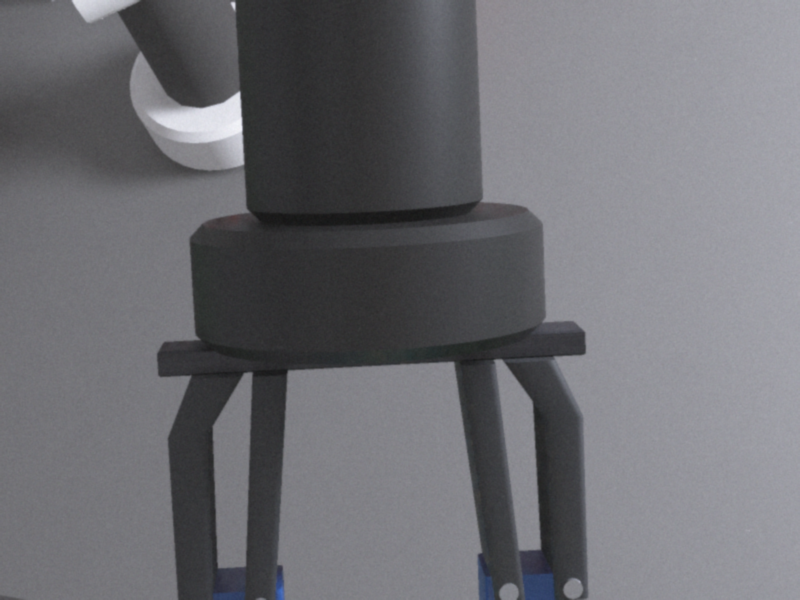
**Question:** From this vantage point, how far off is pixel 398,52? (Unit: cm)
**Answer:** Looking through the camera, pixel 398,52 is about 34.6cm away.

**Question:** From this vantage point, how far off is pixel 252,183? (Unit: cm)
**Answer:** Looking through the camera, pixel 252,183 is about 36.3cm away.

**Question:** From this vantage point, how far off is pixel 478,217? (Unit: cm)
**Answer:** Looking through the camera, pixel 478,217 is about 35.8cm away.

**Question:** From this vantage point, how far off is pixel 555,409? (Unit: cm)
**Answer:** Looking through the camera, pixel 555,409 is about 37.3cm away.

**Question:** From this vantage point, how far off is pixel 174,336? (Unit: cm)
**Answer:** Looking through the camera, pixel 174,336 is about 81.6cm away.

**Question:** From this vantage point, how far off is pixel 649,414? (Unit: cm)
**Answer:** Looking through the camera, pixel 649,414 is about 74.4cm away.

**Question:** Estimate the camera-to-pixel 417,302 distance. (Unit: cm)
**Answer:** Pixel 417,302 sits 33.9cm from the camera.

